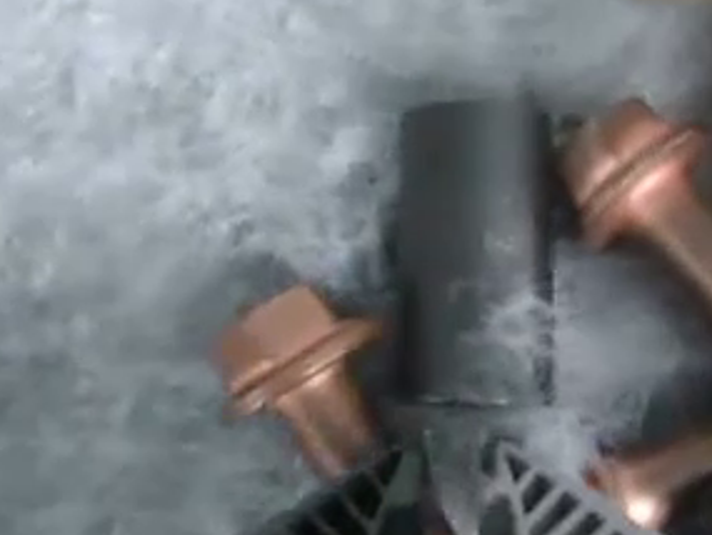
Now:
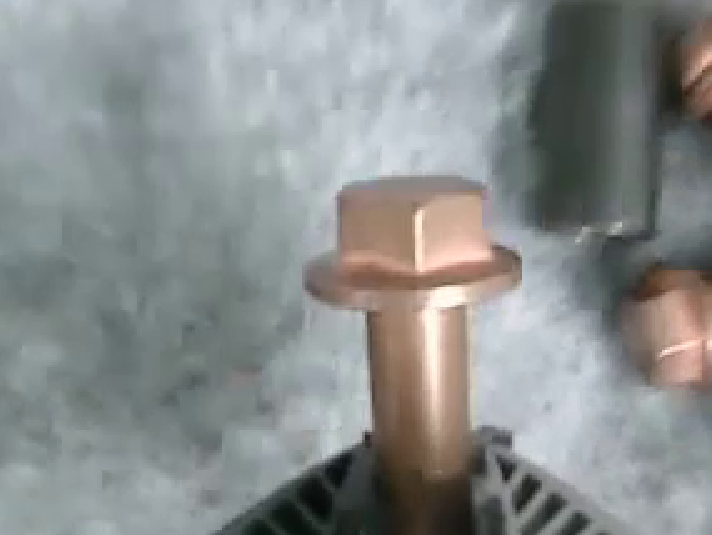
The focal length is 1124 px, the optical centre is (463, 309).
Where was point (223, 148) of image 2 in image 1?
[1, 321]
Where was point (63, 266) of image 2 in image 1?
out of view
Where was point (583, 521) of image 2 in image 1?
on the gripper
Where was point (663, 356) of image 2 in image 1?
out of view
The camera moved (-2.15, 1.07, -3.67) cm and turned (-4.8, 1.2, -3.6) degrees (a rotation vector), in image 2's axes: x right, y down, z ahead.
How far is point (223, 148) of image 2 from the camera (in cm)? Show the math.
In image 1: (1, 321)
Lens distortion: small
Without the rotation = (1, 321) rotated by (4.8, -1.2, 3.6) degrees = (-25, 196)
Parallax in x = -25 - 223 = -248 px
Pixels from centre = -25 - 463 = -488 px
Depth = (focal length * move right - pixels from centre * move ahead) / parallax = (1124 * (-2.15) - (-488) * (-3.67)) / (-248) = (-2416.6 - 1790.96) / (-248) = -4207.56 / (-248) = 17.0 cm
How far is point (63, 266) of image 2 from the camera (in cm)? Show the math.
In image 1: out of view, so can't triangulate
Estimated depth ~ 16.8 cm
